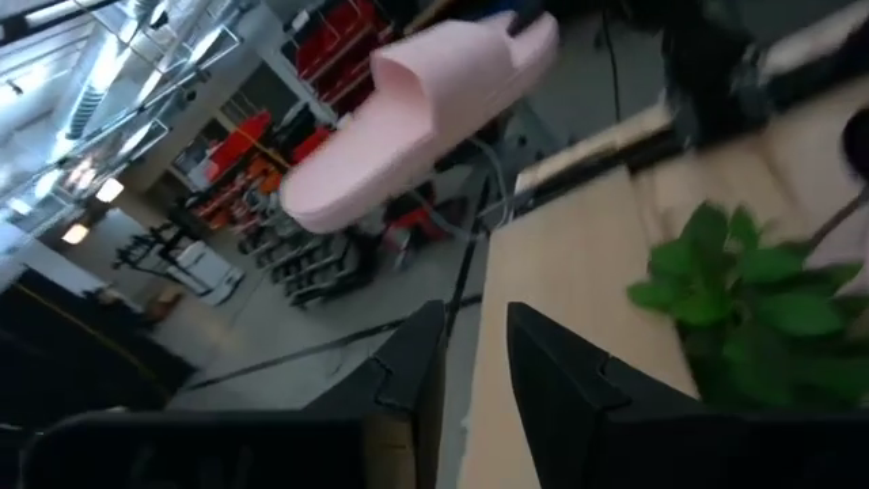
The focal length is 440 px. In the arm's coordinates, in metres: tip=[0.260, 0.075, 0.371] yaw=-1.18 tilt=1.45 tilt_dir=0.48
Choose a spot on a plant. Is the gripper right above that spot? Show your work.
Plant: pixel (777, 352)
Spot straight below the gripper: below the image
Error right in the image ≈ 0.092 m
Error up in the image ≈ 0.133 m
Image right, in the arm's axes = (cos(yaw), sin(yaw)) = (cos(-1.18), sin(-1.18)) = (0.381, -0.925)
Image up, in the arm's axes = (-sin(yaw), cos(yaw)) = (0.925, 0.381)
Move = error right · image right + error up · image up = 0.092 · (0.381, -0.925) + 0.133 · (0.925, 0.381) = (0.158, -0.034) m
New position = tip + move = (0.260, 0.075) + (0.158, -0.034) = (0.418, 0.041) m
Length of the move = √(0.158² + (-0.034)²) = 0.162 m
Lined up (within 0.02 m)? 0.162 ≥ 0.02, so no
